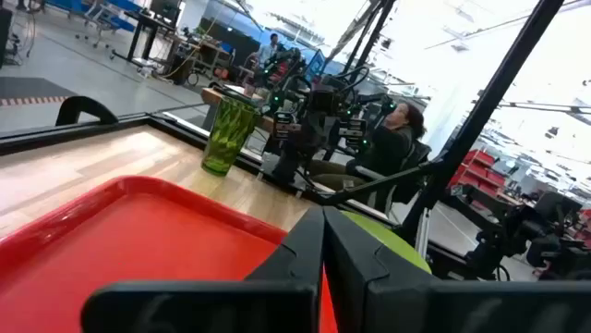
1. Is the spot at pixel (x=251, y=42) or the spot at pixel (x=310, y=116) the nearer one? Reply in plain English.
Measured from the camera, the closer of the spot at pixel (x=251, y=42) and the spot at pixel (x=310, y=116) is the spot at pixel (x=310, y=116).
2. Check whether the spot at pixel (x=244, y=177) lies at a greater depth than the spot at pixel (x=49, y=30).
no
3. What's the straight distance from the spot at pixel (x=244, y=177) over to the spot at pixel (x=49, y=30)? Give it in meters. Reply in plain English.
A string stretched from the spot at pixel (x=244, y=177) to the spot at pixel (x=49, y=30) would measure 5.79 meters.
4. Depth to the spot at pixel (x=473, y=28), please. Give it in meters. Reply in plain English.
The spot at pixel (x=473, y=28) lies at roughly 4.66 meters from the camera.
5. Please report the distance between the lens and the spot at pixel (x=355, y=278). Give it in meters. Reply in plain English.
Measured from the camera, the spot at pixel (x=355, y=278) is 0.07 meters away.
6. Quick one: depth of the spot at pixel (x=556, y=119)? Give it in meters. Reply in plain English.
The range from the camera to the spot at pixel (x=556, y=119) is 4.58 meters.
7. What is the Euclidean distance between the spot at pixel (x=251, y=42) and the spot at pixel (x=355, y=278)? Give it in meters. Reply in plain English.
The estimated distance from the spot at pixel (x=355, y=278) to the spot at pixel (x=251, y=42) is 5.82 meters.
